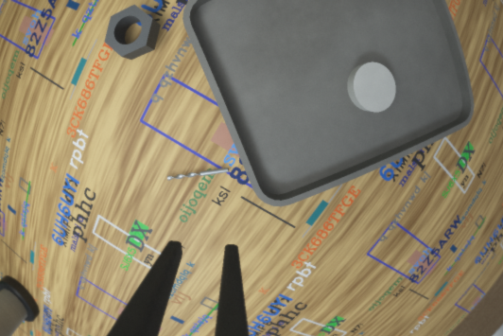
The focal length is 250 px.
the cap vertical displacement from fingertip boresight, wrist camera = 8.2 cm up.
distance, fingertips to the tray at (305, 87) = 14.6 cm.
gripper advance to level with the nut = 9.9 cm.
